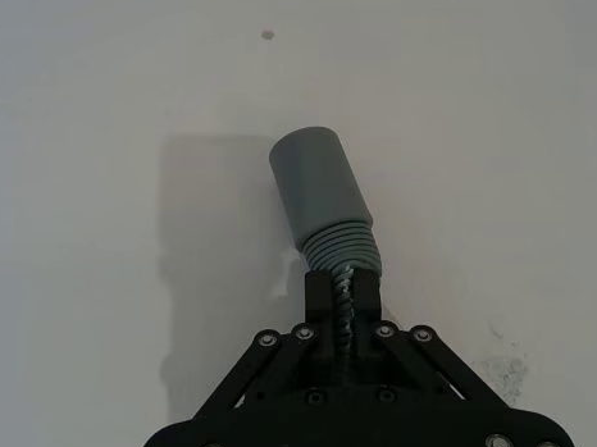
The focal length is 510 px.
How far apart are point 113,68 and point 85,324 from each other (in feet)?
0.40

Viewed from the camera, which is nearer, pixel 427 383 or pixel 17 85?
pixel 427 383

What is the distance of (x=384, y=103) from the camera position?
0.23 metres

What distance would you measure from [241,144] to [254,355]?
0.336 ft

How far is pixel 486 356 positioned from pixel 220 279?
0.11 meters

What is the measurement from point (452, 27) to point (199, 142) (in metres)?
0.14

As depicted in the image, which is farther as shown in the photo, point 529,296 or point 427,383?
point 529,296

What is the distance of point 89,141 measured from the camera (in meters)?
0.22

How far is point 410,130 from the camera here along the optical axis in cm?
22.4

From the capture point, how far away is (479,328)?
19.5cm

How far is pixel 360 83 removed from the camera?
235 millimetres

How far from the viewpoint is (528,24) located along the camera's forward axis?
25.2 centimetres

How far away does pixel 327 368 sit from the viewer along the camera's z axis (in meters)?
0.15

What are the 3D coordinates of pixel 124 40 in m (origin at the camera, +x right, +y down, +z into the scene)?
(-0.083, -0.088, 0.244)

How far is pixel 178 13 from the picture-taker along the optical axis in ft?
0.83

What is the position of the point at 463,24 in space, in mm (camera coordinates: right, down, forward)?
(85, -102, 253)

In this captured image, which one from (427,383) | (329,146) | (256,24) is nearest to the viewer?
(427,383)

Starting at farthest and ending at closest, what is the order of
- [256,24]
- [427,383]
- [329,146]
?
[256,24] > [329,146] > [427,383]

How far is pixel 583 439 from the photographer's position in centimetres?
18.1

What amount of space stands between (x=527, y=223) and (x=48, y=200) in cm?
20.2

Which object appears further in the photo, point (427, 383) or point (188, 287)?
point (188, 287)

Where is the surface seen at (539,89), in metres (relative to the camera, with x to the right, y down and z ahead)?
(0.116, -0.065, 0.235)

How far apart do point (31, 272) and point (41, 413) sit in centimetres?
5.4
